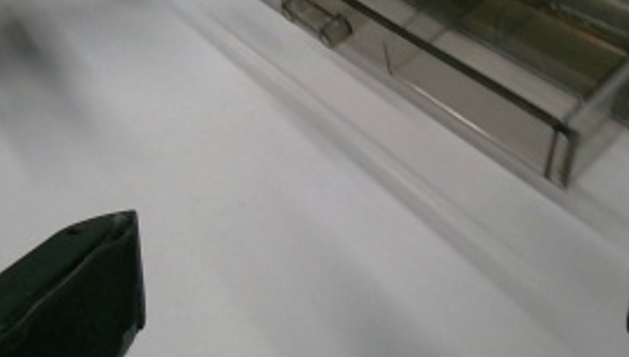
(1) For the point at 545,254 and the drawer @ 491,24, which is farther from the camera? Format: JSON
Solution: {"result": "drawer @ 491,24"}
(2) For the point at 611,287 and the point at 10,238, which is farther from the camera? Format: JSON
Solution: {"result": "point at 10,238"}
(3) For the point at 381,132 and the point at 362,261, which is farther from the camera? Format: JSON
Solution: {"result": "point at 381,132"}
